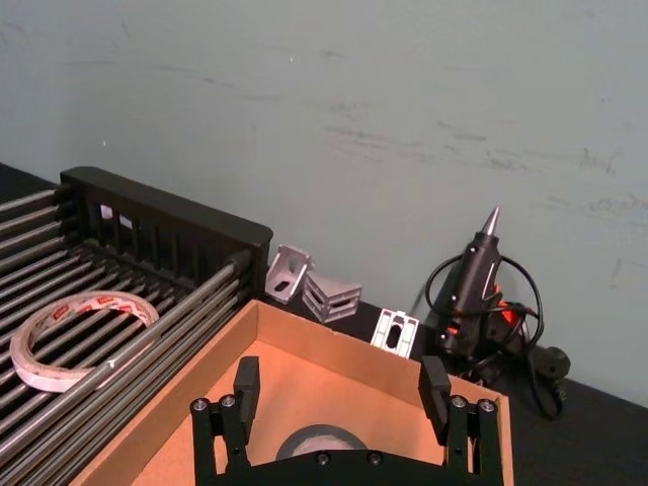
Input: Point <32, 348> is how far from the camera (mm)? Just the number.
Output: 286
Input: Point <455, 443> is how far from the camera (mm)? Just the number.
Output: 144
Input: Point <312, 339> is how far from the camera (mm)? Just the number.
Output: 316
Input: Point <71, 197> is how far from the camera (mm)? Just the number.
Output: 369
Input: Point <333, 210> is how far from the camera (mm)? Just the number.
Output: 393
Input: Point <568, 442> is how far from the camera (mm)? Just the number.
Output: 293
